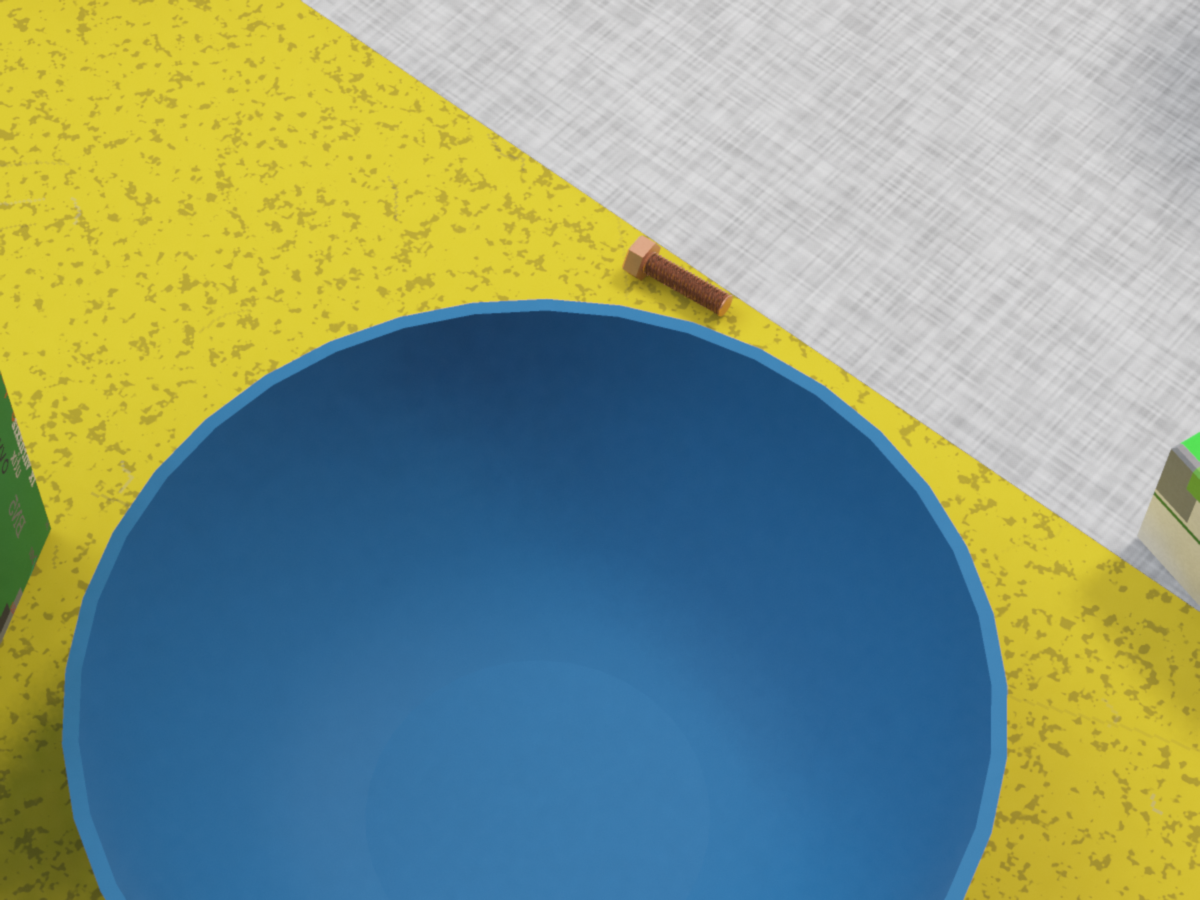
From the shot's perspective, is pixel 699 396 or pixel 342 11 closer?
pixel 699 396

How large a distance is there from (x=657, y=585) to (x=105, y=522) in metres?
0.127

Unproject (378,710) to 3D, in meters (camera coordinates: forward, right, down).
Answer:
(0.526, -0.047, 0.056)

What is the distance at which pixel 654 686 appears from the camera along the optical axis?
0.531 meters

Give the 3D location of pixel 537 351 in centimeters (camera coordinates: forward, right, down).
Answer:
(51.9, -1.3, -2.1)

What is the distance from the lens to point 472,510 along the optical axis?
1.754ft

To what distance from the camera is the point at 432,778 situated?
519 mm

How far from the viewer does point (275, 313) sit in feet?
1.933

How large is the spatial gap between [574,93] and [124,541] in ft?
0.668

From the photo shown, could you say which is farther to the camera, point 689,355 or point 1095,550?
point 1095,550

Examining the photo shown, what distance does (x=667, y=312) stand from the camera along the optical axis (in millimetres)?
592

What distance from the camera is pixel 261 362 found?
1.908 feet

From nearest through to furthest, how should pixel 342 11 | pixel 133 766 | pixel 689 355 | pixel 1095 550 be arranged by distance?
1. pixel 133 766
2. pixel 689 355
3. pixel 1095 550
4. pixel 342 11

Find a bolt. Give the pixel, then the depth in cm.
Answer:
[673, 276], 58.9 cm

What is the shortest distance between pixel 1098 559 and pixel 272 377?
19.1 centimetres

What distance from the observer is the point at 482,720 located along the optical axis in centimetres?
52.7

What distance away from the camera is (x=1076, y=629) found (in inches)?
21.51

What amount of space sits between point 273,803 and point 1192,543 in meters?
0.206
